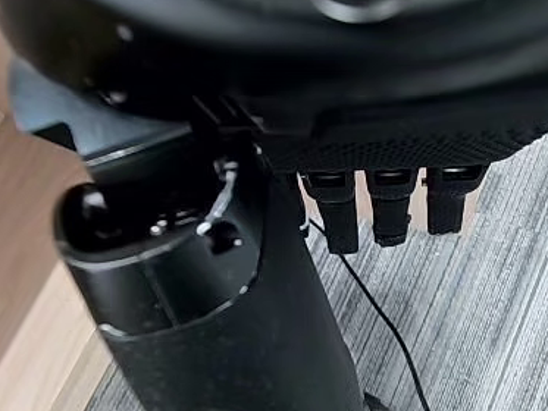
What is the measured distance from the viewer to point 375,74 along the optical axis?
0.046m

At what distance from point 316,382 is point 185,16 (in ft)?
0.163

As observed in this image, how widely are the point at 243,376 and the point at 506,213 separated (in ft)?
1.934

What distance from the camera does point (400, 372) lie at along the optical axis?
1.701 feet

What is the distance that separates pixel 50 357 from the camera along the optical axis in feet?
1.917

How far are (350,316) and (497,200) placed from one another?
0.254 m

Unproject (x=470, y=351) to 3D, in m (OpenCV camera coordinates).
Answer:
(0.243, 0.179, 0.503)

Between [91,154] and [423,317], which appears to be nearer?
[91,154]

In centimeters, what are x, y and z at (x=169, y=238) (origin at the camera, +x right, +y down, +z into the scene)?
(-1.2, 0.4, 5.3)

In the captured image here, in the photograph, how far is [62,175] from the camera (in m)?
0.682

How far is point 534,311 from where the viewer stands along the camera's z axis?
49.9cm

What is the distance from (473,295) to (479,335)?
51 mm

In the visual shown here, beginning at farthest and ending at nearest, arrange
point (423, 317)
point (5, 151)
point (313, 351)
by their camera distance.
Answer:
1. point (5, 151)
2. point (423, 317)
3. point (313, 351)

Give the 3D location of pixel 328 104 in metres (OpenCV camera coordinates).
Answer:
(0.006, -0.011, 0.050)

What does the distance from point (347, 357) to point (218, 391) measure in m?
0.025

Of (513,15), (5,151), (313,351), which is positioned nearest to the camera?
(513,15)

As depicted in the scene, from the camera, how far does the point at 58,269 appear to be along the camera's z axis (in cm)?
62.8

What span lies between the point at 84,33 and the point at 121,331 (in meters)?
0.032

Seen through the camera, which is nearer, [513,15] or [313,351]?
[513,15]

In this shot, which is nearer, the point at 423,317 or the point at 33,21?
the point at 33,21

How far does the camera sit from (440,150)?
0.207 ft

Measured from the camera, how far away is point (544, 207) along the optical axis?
546mm

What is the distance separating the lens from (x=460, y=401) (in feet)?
1.587
